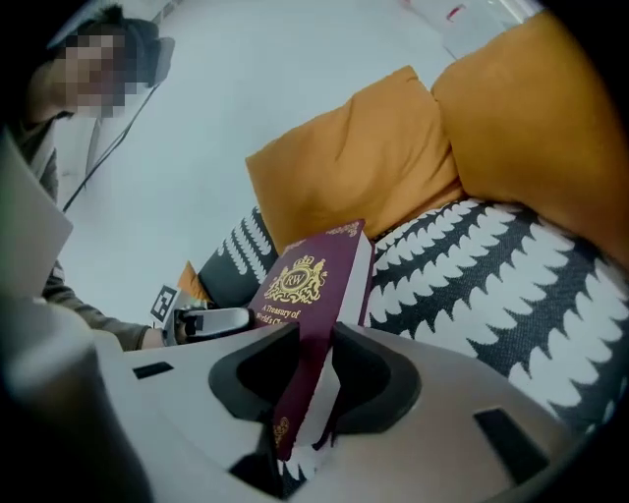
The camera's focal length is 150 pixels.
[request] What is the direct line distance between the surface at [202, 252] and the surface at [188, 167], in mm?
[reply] about 426 millimetres
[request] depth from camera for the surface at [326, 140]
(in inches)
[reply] about 10.1 inches
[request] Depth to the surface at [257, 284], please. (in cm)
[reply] about 49.9 centimetres
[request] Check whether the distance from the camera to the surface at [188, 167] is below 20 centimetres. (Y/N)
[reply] N
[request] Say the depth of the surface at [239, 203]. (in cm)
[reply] about 56.9 centimetres
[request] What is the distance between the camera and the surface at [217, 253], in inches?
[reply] about 21.2 inches
